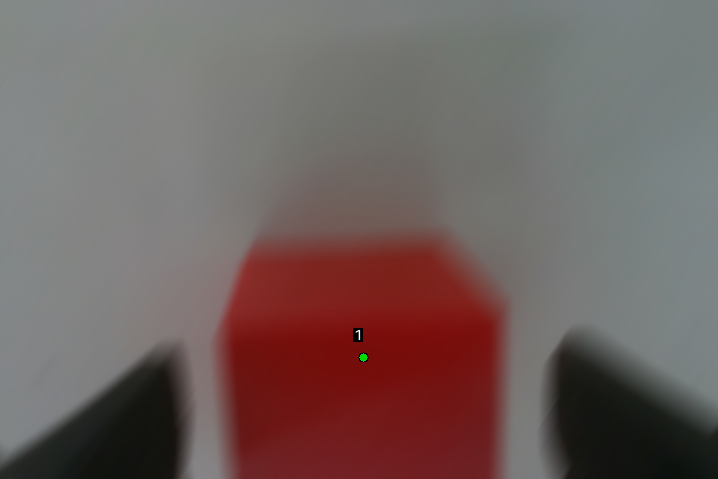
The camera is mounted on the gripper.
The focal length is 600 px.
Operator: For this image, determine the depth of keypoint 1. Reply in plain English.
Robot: Its depth is about 10.4 cm.
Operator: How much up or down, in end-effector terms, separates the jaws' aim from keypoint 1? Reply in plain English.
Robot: Go 1.3 cm up.
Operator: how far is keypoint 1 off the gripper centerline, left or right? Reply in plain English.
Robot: It comes to 0.3 cm to the left.
